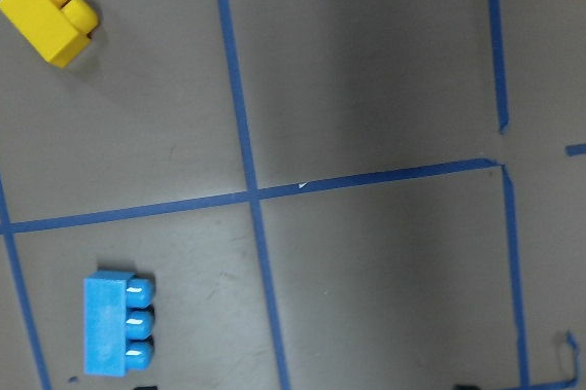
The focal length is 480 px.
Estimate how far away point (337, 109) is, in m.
0.444
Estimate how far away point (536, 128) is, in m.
0.446
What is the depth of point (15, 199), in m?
0.456
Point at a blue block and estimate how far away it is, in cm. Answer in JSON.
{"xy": [116, 297], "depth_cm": 44.0}
